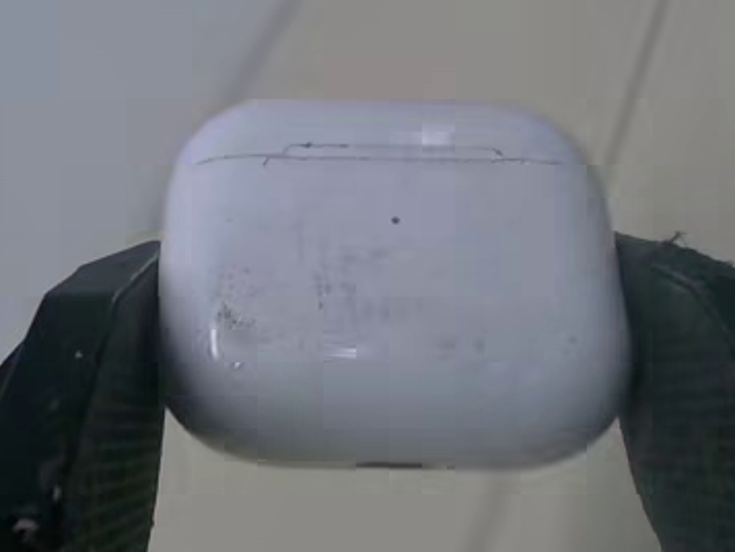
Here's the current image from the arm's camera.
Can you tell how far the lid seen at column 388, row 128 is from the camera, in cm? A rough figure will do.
9

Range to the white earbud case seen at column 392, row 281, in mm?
81

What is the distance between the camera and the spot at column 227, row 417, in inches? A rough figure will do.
3

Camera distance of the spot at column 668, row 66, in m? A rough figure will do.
0.27

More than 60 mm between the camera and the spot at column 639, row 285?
yes

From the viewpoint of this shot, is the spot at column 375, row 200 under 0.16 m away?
yes

